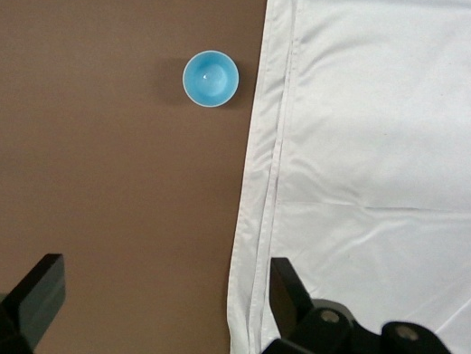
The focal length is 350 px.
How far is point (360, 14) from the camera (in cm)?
53.1
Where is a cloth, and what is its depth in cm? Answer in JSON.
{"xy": [359, 190], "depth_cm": 57.2}
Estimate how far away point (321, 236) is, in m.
0.587
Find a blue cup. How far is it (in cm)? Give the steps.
Pixel: (210, 73)
Edge pixels: (183, 78), (238, 78)
Size in pixels = 238 - 183 = 55 px
True size ≈ 8.3 cm
Distance = focal length × true size / size in pixels = 350 × 8.3 / 55 = 52.8 cm
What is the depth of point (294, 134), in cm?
56.5
